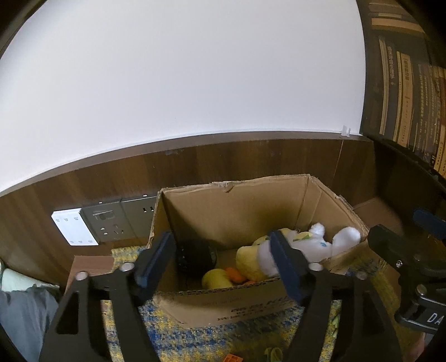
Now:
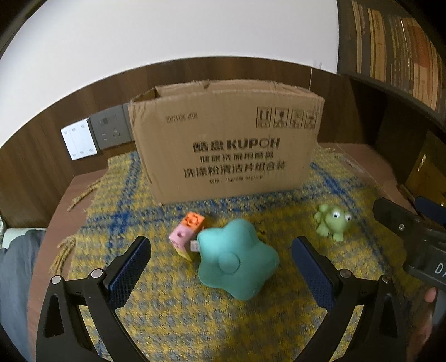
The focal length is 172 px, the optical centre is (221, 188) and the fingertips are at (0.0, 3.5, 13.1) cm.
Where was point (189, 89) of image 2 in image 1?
[207, 194]
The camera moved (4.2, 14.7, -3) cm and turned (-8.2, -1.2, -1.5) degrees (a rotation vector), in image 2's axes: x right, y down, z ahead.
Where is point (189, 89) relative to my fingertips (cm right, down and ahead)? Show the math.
Match in image 1: (207, 194)
Lens distortion: too large to triangulate
Depth ≈ 26.3 cm
Right of the camera ≈ -5.5 cm
Down from the camera ≈ -17.4 cm
From the fingertips = (right, down, depth) - fingertips = (-5.5, -17.4, 26.3) - (0.0, 3.5, 13.1) = (-5.5, -20.9, 13.2) cm
Between the fingers? no
